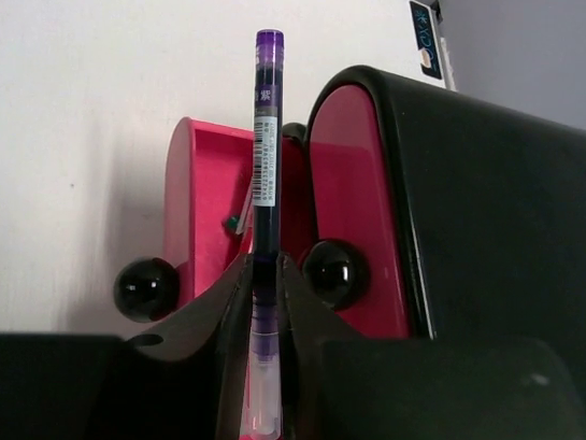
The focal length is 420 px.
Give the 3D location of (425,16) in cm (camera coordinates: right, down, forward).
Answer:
(17.3, -26.7, 55.0)

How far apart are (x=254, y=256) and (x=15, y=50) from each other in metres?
0.261

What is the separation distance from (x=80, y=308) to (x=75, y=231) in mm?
49

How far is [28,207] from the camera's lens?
260mm

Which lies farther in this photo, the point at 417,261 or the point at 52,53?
the point at 52,53

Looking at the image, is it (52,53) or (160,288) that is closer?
(160,288)

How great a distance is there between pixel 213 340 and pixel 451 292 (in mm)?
113

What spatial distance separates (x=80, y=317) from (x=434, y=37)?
0.530 metres

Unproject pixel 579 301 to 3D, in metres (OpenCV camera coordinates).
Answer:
(0.136, 0.039, 0.202)

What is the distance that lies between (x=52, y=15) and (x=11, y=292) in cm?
20.1

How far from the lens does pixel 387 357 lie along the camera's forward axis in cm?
3.3

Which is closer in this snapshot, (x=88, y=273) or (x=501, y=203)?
(x=501, y=203)

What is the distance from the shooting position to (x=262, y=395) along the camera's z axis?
0.142m

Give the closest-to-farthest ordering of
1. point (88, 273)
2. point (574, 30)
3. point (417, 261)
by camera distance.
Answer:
point (417, 261)
point (88, 273)
point (574, 30)

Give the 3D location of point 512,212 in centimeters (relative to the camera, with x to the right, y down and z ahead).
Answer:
(10.1, -0.3, 19.4)

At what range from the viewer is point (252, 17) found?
39.7cm

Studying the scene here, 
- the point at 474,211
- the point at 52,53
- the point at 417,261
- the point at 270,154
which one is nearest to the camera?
the point at 270,154

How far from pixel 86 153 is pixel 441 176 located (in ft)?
0.767

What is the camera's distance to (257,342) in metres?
0.141

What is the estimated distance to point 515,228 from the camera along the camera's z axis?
19.2 centimetres

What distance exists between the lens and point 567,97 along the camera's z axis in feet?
1.448

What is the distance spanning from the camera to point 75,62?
11.80 inches

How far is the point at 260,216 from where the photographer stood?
5.45 inches
